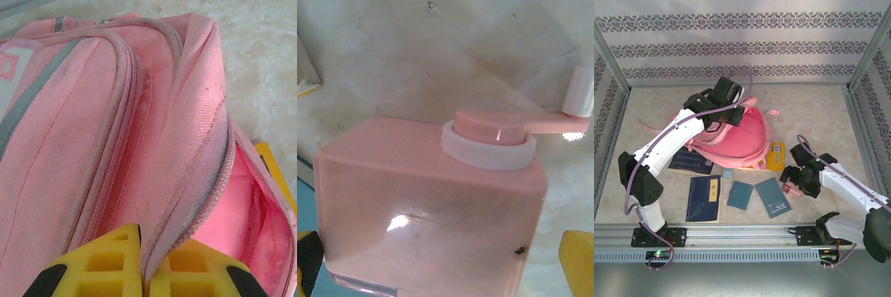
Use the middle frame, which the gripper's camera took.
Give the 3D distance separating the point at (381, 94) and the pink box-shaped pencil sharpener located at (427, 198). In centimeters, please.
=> 6.5 cm
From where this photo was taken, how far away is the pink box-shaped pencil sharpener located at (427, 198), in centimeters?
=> 7.8 cm
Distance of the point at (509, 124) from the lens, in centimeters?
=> 8.4 cm
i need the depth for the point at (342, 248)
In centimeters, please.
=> 8.9 cm
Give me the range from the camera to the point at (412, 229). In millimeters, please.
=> 82 mm
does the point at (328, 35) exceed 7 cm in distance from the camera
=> yes
